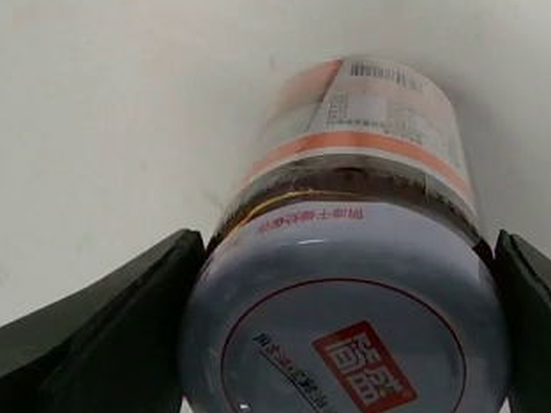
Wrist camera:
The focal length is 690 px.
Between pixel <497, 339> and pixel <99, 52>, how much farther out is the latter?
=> Just about 17.0 centimeters.
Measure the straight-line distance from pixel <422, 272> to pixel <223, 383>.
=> About 4.2 centimeters, straight-line.
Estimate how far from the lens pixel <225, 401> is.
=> Maybe 13.1 centimeters.
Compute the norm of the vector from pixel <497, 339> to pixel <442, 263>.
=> Best guess: 1.8 centimeters.
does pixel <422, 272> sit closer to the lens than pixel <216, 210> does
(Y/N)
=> Y.
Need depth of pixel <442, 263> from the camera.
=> Roughly 11.4 centimeters from the viewpoint.
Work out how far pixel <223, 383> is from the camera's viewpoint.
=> Pixel <223, 383> sits about 12.9 centimeters away.
